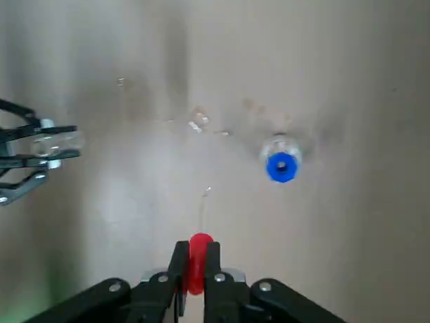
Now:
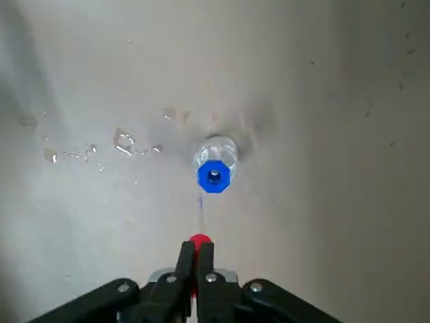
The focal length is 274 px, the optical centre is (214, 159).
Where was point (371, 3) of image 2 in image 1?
out of view
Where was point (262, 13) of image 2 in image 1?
[356, 32]
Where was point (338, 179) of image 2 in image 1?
[389, 201]
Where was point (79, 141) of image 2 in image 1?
[162, 111]
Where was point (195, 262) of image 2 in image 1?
on the gripper
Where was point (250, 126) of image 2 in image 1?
[317, 132]
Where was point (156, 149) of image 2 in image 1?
[226, 133]
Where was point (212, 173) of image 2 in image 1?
[280, 165]
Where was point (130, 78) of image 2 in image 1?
[221, 66]
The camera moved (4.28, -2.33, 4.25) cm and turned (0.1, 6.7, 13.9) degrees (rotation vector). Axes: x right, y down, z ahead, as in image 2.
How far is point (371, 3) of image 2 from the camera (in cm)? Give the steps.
In image 1: out of view, so can't triangulate
Depth: about 32.8 cm
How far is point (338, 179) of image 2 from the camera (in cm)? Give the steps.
In image 1: (389, 201)
Lens distortion: small
Without the rotation = (389, 201) rotated by (-0.1, -6.7, -13.9) degrees = (352, 162)
Disparity in y = 162 - 179 = -17 px
Pixels from centre = 162 - 159 = 3 px
Depth = (focal length * move down - pixels from centre * move ahead) / disparity = (274 * (-2.33) - 3 * 4.25) / (-17) = (-638.42 - 12.75) / (-17) = -651.17 / (-17) = 38.3 cm
